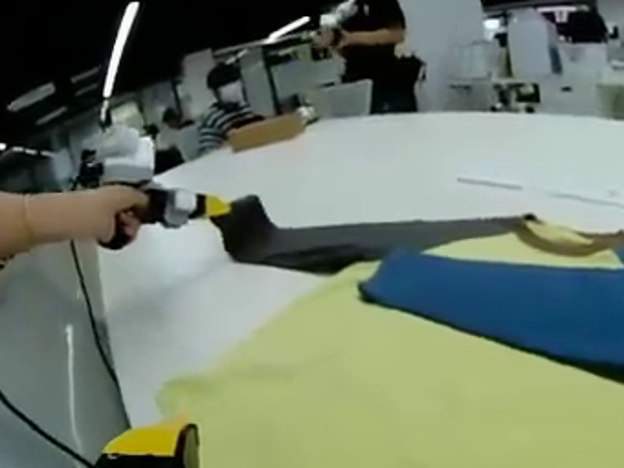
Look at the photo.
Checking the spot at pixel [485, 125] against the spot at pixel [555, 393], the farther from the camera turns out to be the spot at pixel [485, 125].
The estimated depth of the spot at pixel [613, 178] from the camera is 454 mm.
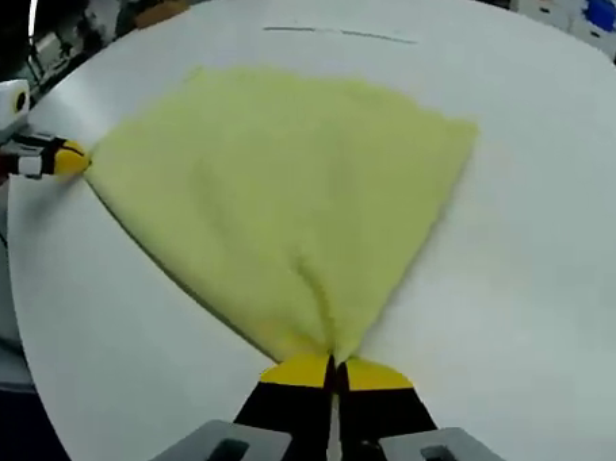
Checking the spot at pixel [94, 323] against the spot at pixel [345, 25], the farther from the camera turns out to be the spot at pixel [345, 25].
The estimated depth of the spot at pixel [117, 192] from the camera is 214 mm.
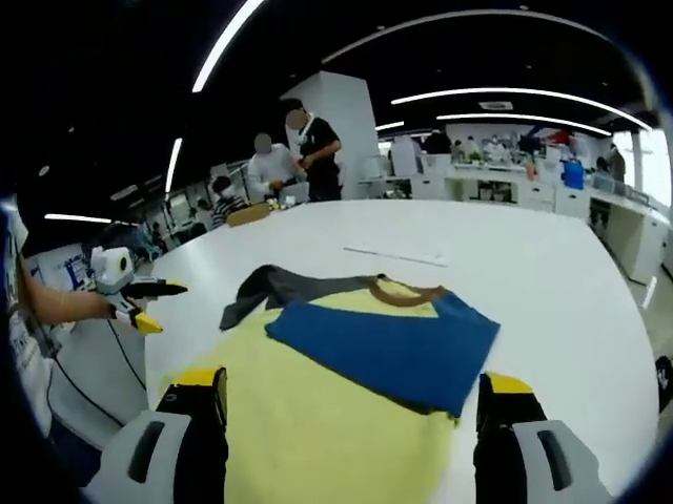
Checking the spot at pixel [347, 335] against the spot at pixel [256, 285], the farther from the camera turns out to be the spot at pixel [256, 285].
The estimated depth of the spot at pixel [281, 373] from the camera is 251 mm.
